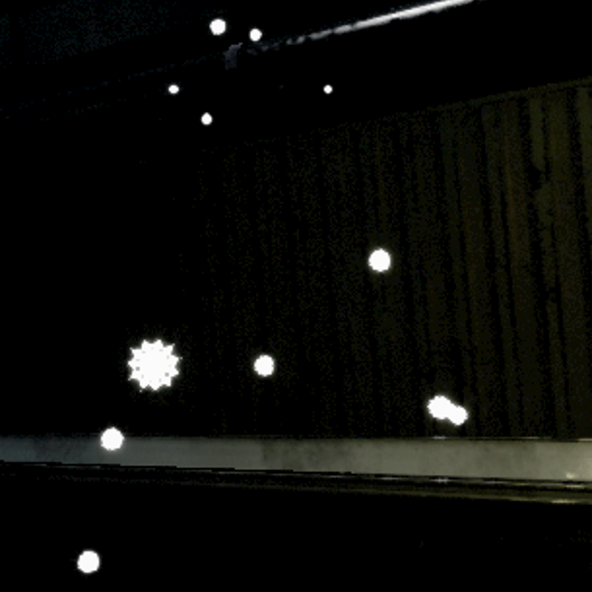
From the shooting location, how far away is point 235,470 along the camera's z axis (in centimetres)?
494

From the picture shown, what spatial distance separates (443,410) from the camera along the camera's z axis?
12.9ft

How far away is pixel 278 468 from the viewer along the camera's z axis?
4871 mm

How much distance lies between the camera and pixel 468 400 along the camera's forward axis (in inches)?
187

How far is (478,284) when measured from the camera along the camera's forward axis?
4748 mm

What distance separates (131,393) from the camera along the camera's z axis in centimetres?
536

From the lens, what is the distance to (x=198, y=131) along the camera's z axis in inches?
360

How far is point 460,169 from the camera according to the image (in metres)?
4.75

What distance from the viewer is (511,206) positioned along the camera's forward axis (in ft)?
15.4
